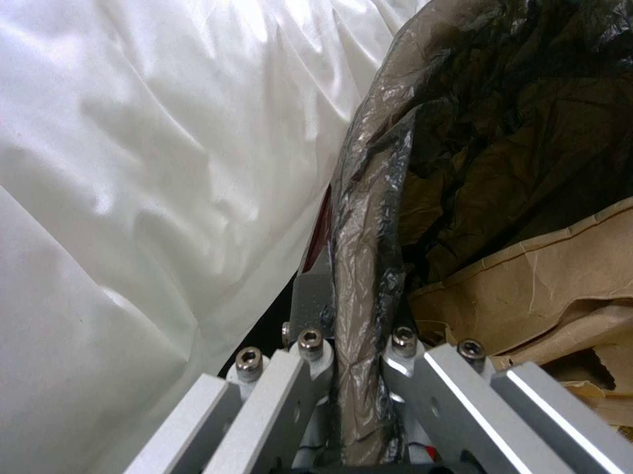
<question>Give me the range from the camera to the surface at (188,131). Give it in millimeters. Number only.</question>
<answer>224</answer>
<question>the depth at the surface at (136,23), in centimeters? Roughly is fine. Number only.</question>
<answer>20</answer>
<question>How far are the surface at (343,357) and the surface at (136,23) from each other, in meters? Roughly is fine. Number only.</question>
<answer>0.21</answer>
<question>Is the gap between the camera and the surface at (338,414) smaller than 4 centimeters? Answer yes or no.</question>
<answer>no</answer>
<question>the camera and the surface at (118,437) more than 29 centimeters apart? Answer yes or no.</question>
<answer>no</answer>
